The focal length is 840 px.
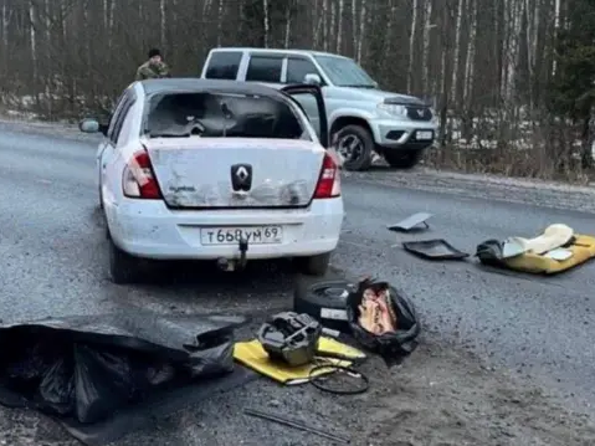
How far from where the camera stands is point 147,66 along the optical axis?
62.0ft

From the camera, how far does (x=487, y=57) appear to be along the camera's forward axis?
21.5m

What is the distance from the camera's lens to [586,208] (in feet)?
39.2

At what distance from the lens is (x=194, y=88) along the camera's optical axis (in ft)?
22.9

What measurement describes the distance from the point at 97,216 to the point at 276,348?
5417 millimetres

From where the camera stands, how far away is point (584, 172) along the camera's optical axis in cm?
1599

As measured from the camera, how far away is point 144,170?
237 inches

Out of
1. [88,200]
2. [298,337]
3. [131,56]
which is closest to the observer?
[298,337]

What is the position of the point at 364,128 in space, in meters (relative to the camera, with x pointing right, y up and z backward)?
(1.23, 1.73, -15.38)

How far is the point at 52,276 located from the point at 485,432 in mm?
4078

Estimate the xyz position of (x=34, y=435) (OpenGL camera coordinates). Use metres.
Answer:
(-1.22, -0.98, -3.88)

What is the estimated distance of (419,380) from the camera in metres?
4.75

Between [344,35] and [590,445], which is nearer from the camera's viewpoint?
[590,445]

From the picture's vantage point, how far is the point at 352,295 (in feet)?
17.8

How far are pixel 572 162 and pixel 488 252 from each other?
30.6 feet

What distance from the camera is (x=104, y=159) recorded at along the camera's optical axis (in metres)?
7.43

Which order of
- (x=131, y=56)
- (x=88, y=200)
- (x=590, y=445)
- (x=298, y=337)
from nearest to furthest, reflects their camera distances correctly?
1. (x=590, y=445)
2. (x=298, y=337)
3. (x=88, y=200)
4. (x=131, y=56)

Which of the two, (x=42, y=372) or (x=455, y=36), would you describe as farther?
(x=455, y=36)

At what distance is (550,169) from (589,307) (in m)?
9.87

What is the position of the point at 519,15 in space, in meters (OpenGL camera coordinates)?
(8.10, 7.56, -30.54)

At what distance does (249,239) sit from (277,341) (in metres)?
1.49

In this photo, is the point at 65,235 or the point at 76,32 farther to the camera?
the point at 76,32

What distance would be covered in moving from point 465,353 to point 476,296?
1483 millimetres
